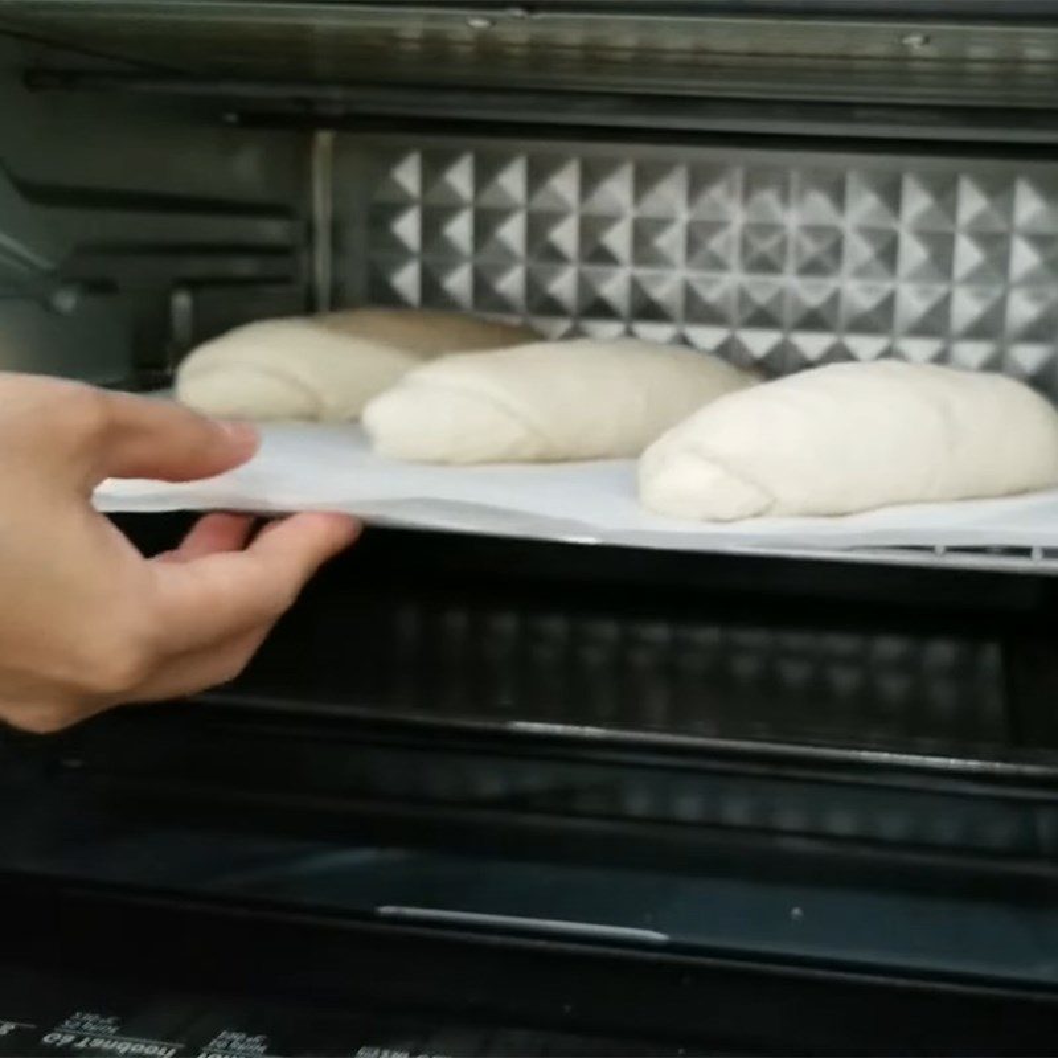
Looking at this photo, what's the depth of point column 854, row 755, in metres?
Its depth is about 0.80 metres.

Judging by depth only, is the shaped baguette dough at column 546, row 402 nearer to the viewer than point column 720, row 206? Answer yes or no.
yes

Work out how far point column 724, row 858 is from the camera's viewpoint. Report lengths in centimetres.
About 82 centimetres.

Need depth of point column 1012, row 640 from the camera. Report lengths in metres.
Estimated at 0.97 metres.

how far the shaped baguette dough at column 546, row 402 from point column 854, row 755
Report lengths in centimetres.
My estimate is 20 centimetres.

